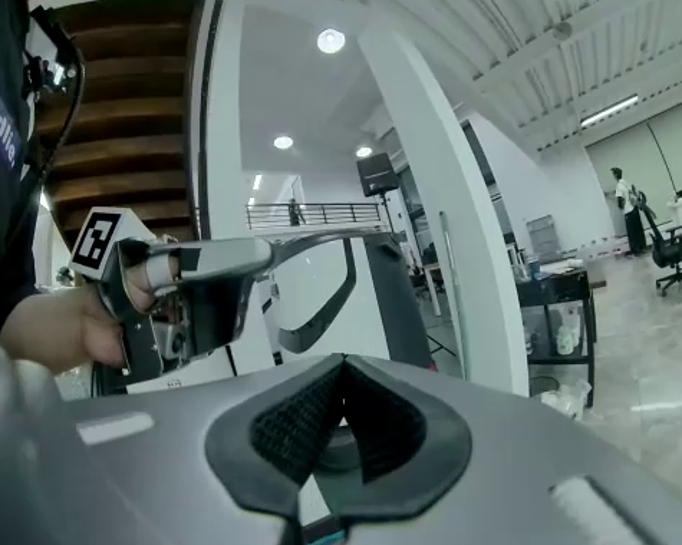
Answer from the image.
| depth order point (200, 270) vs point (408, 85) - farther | Point (408, 85). |
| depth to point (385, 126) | 17.6 ft. |
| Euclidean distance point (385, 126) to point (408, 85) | 18.7 ft. |
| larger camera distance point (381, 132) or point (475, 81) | Point (381, 132). |
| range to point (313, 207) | 22.3 ft. |
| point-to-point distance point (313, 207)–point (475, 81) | 18.7 ft. |
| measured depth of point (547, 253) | 12.9 ft. |
